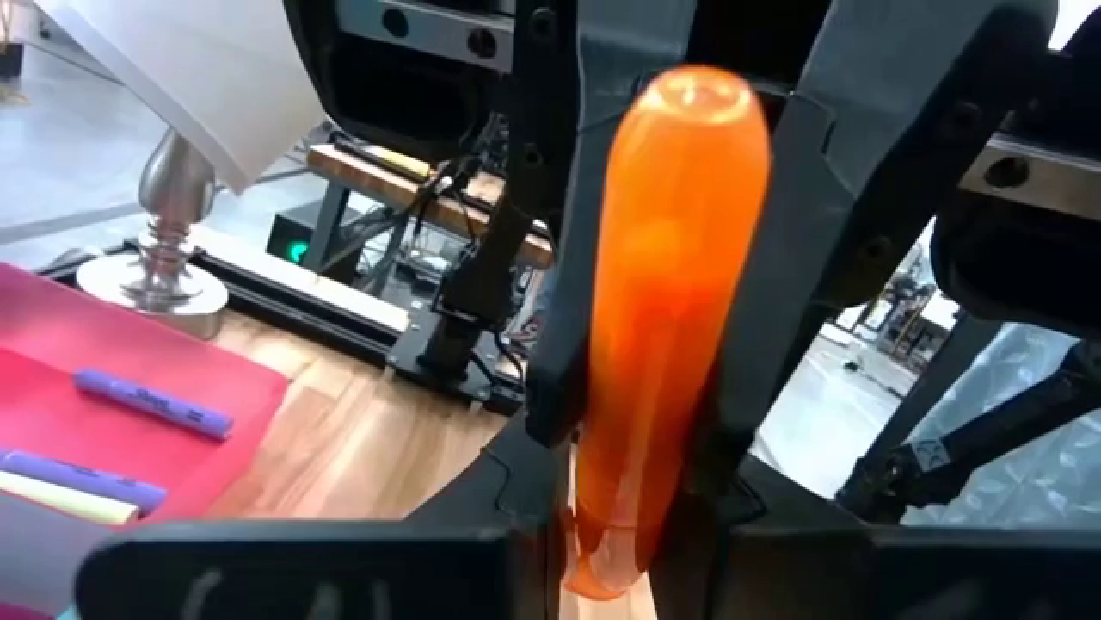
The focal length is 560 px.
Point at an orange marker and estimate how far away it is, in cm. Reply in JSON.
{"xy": [690, 157], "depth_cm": 4.4}
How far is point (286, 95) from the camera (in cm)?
43.0
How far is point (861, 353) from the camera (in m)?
4.718
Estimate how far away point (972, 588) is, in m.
0.036
